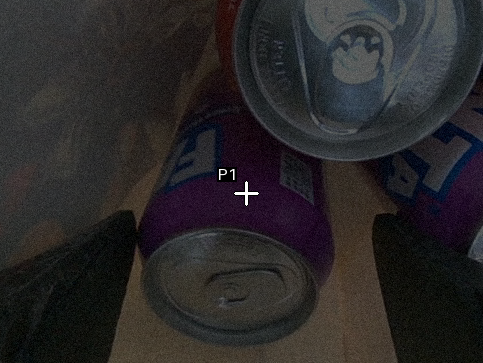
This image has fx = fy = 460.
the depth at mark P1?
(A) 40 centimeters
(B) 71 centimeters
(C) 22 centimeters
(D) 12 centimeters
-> D
